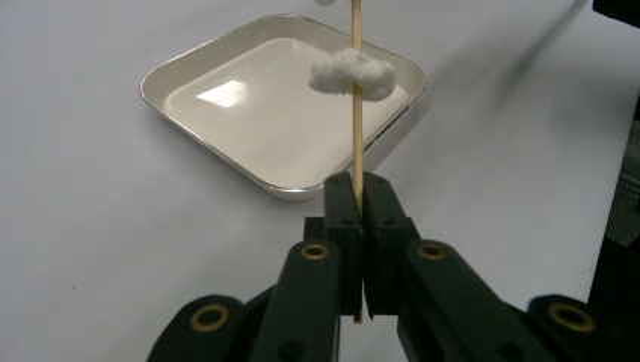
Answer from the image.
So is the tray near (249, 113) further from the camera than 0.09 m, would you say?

Yes

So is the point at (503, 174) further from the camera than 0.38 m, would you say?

No

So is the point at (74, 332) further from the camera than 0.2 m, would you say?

No

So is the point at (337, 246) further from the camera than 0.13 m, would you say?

No

